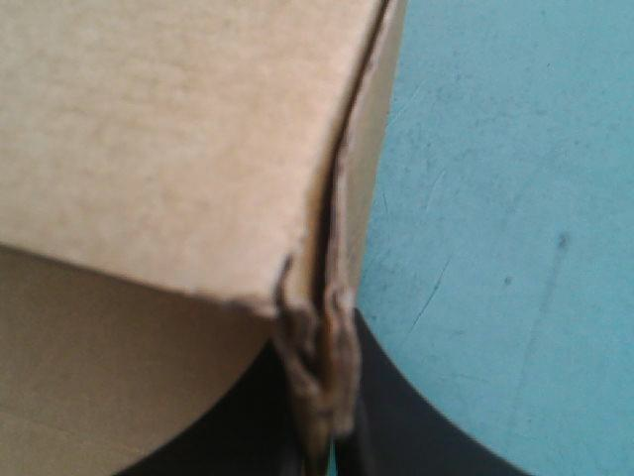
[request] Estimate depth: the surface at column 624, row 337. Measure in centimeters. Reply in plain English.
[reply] The depth of the surface at column 624, row 337 is 24.8 cm.
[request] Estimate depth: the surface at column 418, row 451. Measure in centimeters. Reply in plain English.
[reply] The depth of the surface at column 418, row 451 is 6.5 cm.
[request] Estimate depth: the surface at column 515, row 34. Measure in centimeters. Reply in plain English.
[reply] The depth of the surface at column 515, row 34 is 29.9 cm.
